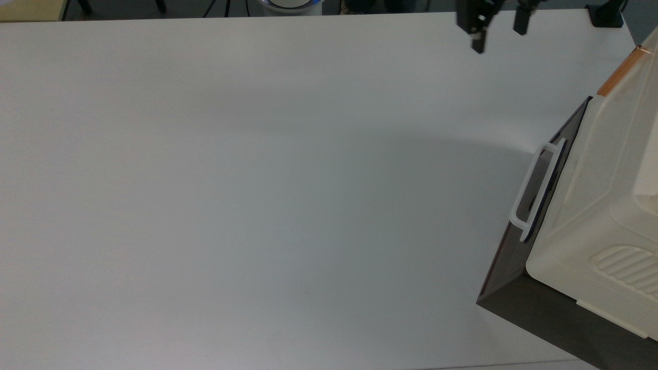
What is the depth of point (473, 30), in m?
0.593
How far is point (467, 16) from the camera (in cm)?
57.1
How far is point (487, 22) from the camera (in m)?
0.593
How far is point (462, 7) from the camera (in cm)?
57.1
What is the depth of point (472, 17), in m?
0.575
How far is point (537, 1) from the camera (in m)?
0.611
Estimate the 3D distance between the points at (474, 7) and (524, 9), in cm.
9.9
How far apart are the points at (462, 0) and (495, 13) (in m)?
0.051
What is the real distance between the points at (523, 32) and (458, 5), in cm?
12.4
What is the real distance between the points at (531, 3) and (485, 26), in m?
0.070
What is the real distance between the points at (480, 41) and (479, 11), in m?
0.040
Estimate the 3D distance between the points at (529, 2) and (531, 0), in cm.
0.3
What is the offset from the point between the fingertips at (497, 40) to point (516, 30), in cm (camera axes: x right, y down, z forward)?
2.8, -1.5, 0.5
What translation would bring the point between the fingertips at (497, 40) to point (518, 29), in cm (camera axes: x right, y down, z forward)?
2.9, -1.5, -0.1
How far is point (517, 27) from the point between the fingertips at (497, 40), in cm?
3.3
